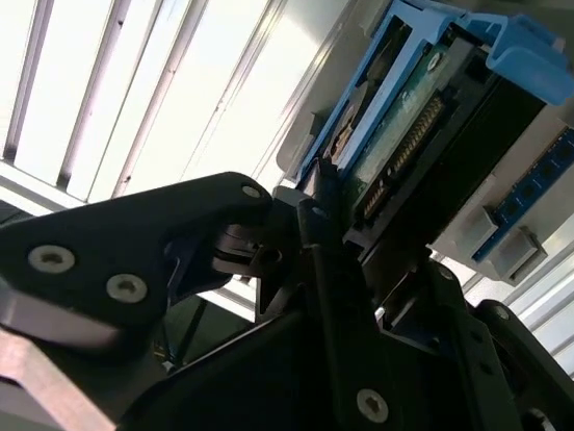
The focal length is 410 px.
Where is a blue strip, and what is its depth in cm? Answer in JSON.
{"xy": [572, 143], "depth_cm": 25.8}
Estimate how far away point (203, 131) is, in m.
0.289
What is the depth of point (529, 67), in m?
0.087
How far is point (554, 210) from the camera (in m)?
0.299
